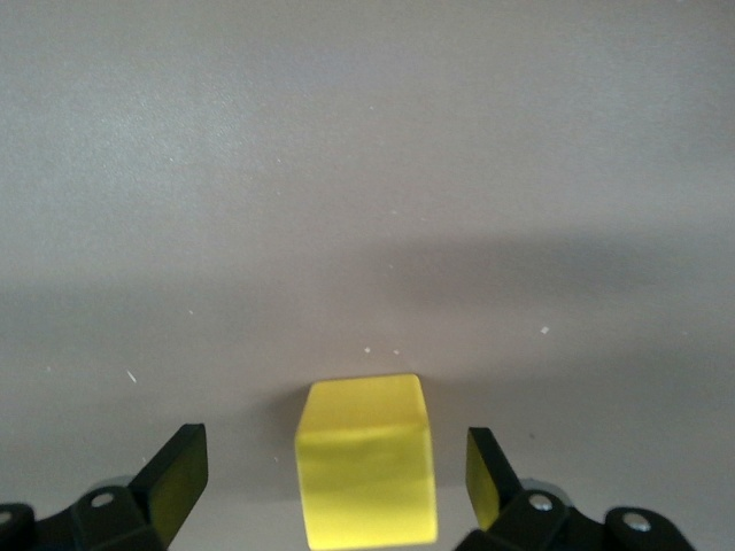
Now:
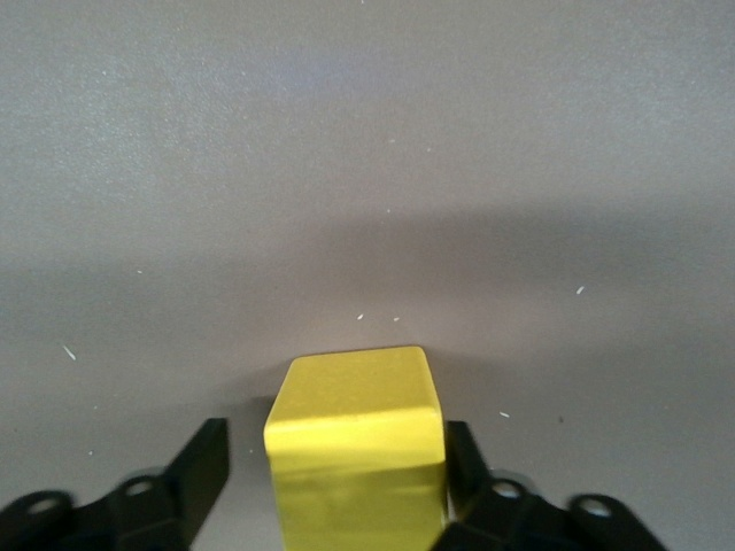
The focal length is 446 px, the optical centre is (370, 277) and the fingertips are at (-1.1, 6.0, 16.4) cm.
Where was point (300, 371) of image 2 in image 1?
[319, 393]
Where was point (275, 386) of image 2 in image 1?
[298, 405]
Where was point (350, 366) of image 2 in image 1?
[359, 390]
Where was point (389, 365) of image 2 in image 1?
[390, 389]
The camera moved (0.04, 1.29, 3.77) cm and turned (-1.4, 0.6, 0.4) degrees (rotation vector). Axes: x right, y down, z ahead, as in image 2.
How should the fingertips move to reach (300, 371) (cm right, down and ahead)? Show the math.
Same point in image 1: (319, 393)
Lens distortion: small
Corrected for the turn = (319, 393) rotated by (1.4, -0.6, -0.4) degrees = (315, 382)
Shift in x = 315 - 300 = 15 px
Pixels from centre = 315 - 370 = -55 px
Depth = (focal length * move right - pixels from centre * move ahead) / shift = (446 * 0.04 - (-55) * 3.77) / 15 = (17.84 - (-207.35)) / 15 = 225.19 / 15 = 15.0 cm
Right of the camera = (x - centre x) * depth / focal length = (300 - 370) * 15.0 / 446 = -2.4 cm
Down from the camera = (y - centre y) * depth / focal length = (371 - 277) * 15.0 / 446 = 3.2 cm
From the fingertips = (right, down, depth) - fingertips = (-2.4, 3.2, 15.0) - (-1.1, 6.0, 16.4) = (-1.3, -2.8, -1.4) cm
Is that point where the fingertips would close? no
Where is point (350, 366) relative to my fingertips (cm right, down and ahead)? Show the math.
Same point in image 1: (359, 390)
Lens distortion: small
Corrected for the turn = (359, 390) rotated by (1.4, -0.6, -0.4) degrees = (355, 379)
Shift in y = 379 - 366 = 13 px
Pixels from centre = 379 - 277 = 102 px
Depth = (focal length * move down - pixels from centre * move ahead) / shift = (446 * 1.29 - 102 * 3.77) / 13 = (575.34 - 384.54) / 13 = 190.8 / 13 = 14.7 cm
Right of the camera = (x - centre x) * depth / focal length = (350 - 370) * 14.7 / 446 = -0.7 cm
Down from the camera = (y - centre y) * depth / focal length = (366 - 277) * 14.7 / 446 = 2.9 cm
From the fingertips = (right, down, depth) - fingertips = (-0.7, 2.9, 14.7) - (-1.1, 6.0, 16.4) = (0.4, -3.1, -1.7) cm
Is that point where the fingertips would close? no
